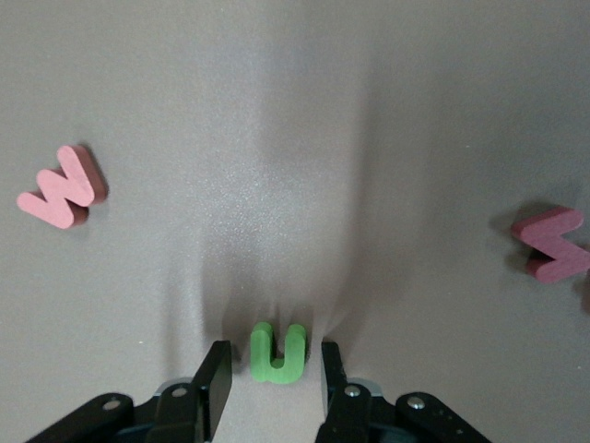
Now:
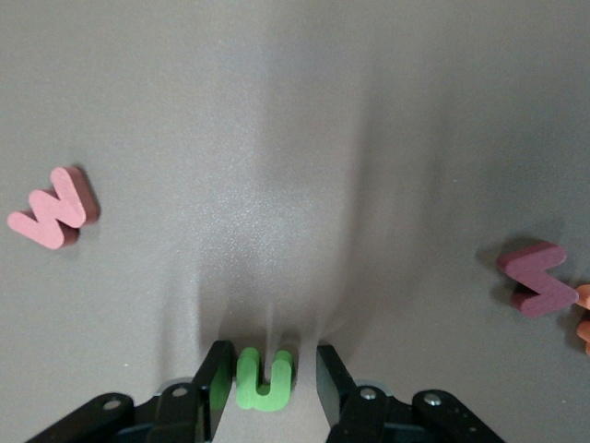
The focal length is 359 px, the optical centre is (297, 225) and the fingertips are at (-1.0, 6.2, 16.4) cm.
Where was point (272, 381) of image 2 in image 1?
[286, 354]
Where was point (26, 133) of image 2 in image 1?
[30, 112]
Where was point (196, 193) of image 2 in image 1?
[204, 168]
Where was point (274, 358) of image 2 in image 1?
[286, 331]
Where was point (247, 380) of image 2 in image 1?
[261, 354]
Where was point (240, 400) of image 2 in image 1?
[254, 373]
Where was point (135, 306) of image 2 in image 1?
[147, 284]
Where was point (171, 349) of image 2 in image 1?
[184, 325]
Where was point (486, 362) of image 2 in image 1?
[500, 330]
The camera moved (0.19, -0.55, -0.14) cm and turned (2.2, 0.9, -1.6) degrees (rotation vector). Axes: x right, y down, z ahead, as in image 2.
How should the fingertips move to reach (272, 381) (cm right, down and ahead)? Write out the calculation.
Same point in image 1: (286, 354)
Lens distortion: small
Without the rotation = (286, 354) rotated by (-2.2, -0.9, 1.6) degrees = (276, 369)
Parallax in y = 369 - 381 = -12 px
Pixels from centre = 369 - 225 = 144 px
Depth = (focal length * move down - pixels from centre * move ahead) / parallax = (359 * (-0.55) - 144 * (-0.14)) / (-12) = (-197.45 - (-20.16)) / (-12) = -177.29 / (-12) = 14.8 cm
Right of the camera = (x - centre x) * depth / focal length = (272 - 297) * 14.8 / 359 = -1.0 cm
Down from the camera = (y - centre y) * depth / focal length = (381 - 225) * 14.8 / 359 = 6.4 cm
Offset = (right, down, depth) - fingertips = (-1.0, 6.4, 14.8) - (-1.0, 6.2, 16.4) = (0.0, 0.2, -1.6) cm
Between the fingers? yes
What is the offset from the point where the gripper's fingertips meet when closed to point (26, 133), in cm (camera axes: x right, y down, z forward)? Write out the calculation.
Same point in image 1: (30, 112)
Lens distortion: small
Without the rotation = (30, 112) rotated by (-2.2, -0.9, 1.6) degrees = (27, 118)
Parallax in y = 118 - 133 = -15 px
Pixels from centre = 118 - 225 = -107 px
Depth = (focal length * move down - pixels from centre * move ahead) / parallax = (359 * (-0.55) - (-107) * (-0.14)) / (-15) = (-197.45 - 14.98) / (-15) = -212.43 / (-15) = 14.2 cm
Right of the camera ≈ -10.9 cm
Down from the camera ≈ -3.7 cm
Offset = (right, down, depth) - fingertips = (-10.9, -3.7, 14.2) - (-1.0, 6.2, 16.4) = (-9.9, -9.9, -2.2) cm
Between the fingers? no
